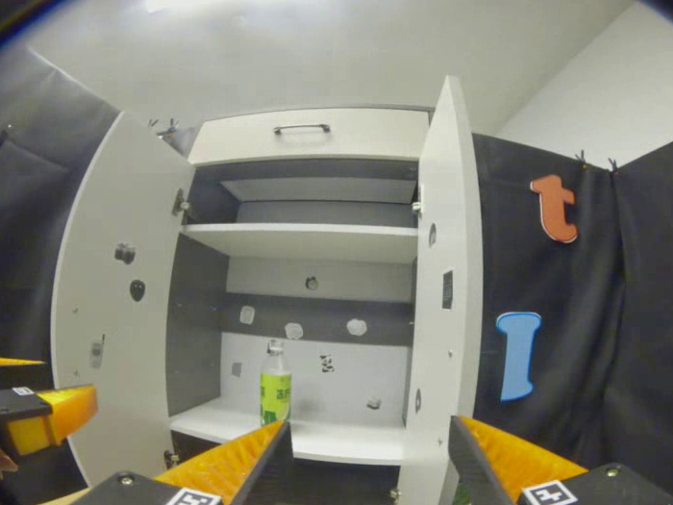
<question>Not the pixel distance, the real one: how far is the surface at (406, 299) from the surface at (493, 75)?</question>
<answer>Around 2.098 m</answer>
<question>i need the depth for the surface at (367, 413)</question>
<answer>Around 0.708 m</answer>
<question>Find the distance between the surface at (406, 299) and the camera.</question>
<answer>Around 0.783 m</answer>
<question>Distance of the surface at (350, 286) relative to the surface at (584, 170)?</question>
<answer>Around 1.105 m</answer>
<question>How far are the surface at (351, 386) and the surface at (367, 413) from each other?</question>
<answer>Around 0.096 m</answer>
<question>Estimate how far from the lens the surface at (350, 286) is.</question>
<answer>Around 0.817 m</answer>
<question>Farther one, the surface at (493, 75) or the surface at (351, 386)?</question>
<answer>The surface at (493, 75)</answer>
